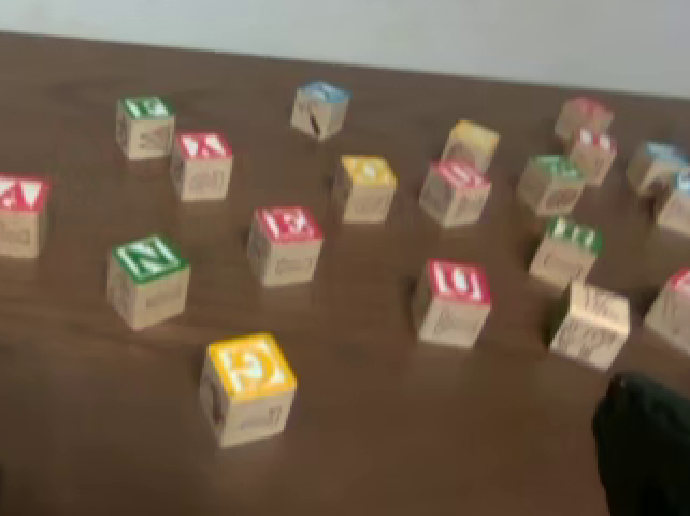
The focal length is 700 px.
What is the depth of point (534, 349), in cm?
36.8
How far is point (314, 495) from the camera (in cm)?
27.8
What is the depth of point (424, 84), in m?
0.638
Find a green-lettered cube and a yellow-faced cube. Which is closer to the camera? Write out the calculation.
Green-lettered cube: pixel (147, 271), depth: about 32.7 cm
Yellow-faced cube: pixel (246, 375), depth: about 28.5 cm
Compare the depths: 28.5 < 32.7
Closer to the camera: yellow-faced cube
